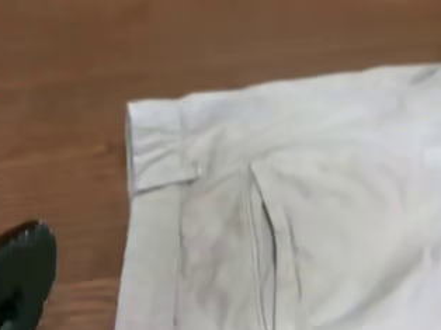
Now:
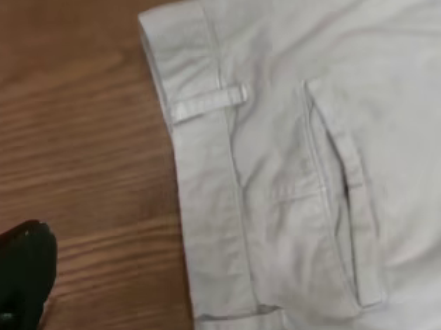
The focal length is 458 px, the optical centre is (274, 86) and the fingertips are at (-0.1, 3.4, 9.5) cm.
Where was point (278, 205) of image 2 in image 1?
[212, 263]
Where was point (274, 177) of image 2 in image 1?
[212, 239]
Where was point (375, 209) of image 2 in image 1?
[299, 272]
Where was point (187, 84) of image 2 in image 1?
[154, 163]
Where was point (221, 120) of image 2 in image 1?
[175, 191]
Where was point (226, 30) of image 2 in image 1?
[194, 124]
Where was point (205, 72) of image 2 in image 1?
[171, 155]
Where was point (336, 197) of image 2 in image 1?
[264, 257]
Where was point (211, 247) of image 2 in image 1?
[143, 298]
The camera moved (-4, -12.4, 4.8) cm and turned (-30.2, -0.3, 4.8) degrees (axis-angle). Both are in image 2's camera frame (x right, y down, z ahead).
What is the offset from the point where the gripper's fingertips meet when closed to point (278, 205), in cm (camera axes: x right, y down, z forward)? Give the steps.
In image 1: (212, 263)
Lens distortion: small
Corrected for the turn = (212, 263) rotated by (30.2, 0.3, -4.8) degrees = (222, 17)
Parallax in y = 17 − 205 = -188 px
Pixels from centre = 17 − 86 = -69 px
Depth = (focal length × move down − pixels from centre × move ahead) / parallax = (458 × (-12.4) − (-69) × 4.8) / (-188) = (-5679.2 − (-331.2)) / (-188) = -5348 / (-188) = 28.4 cm
Right of the camera = (x − centre x) × depth / focal length = (278 − 274) × 28.4 / 458 = 0.2 cm
Down from the camera = (y − centre y) × depth / focal length = (205 − 86) × 28.4 / 458 = 7.4 cm
From the fingertips = (right, down, depth) − fingertips = (0.2, 7.4, 28.4) − (-0.1, 3.4, 9.5) = (0.3, 4.0, 18.9) cm
Would the fingertips close on that exact spot? no
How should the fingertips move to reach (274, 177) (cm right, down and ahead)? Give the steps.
In image 1: (212, 239)
Lens distortion: small
Corrected for the turn = (212, 239) rotated by (30.2, 0.3, -4.8) degrees = (219, -4)
Parallax in y = -4 − 177 = -181 px
Pixels from centre = -4 − 86 = -90 px
Depth = (focal length × move down − pixels from centre × move ahead) / parallax = (458 × (-12.4) − (-90) × 4.8) / (-181) = (-5679.2 − (-432)) / (-181) = -5247.2 / (-181) = 29.0 cm
Right of the camera = (x − centre x) × depth / focal length = (274 − 274) × 29.0 / 458 = 0.0 cm
Down from the camera = (y − centre y) × depth / focal length = (177 − 86) × 29.0 / 458 = 5.8 cm
From the fingertips = (right, down, depth) − fingertips = (0.0, 5.8, 29.0) − (-0.1, 3.4, 9.5) = (0.1, 2.4, 19.5) cm
Would the fingertips close on that exact spot? no
